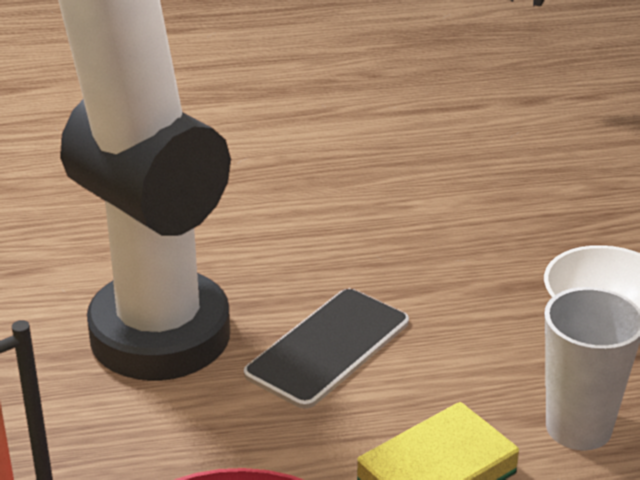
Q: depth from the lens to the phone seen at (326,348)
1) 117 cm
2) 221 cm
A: 1
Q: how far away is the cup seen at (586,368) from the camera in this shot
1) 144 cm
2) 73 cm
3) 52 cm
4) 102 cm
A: 4
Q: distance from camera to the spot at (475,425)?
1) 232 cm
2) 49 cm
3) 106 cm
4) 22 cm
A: 3
